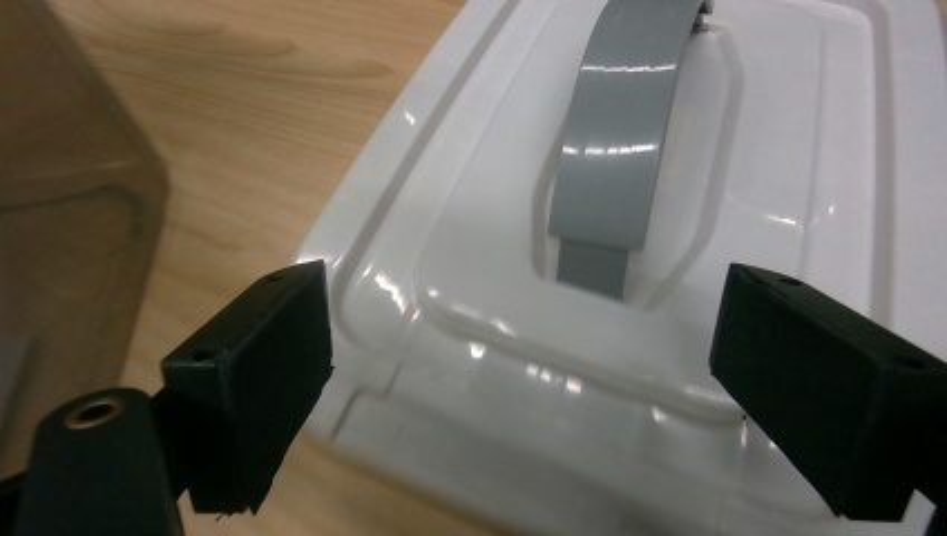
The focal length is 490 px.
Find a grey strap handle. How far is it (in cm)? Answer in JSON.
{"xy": [622, 97], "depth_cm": 12.0}
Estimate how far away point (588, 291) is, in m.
0.138
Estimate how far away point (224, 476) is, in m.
0.062
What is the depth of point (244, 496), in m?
0.063
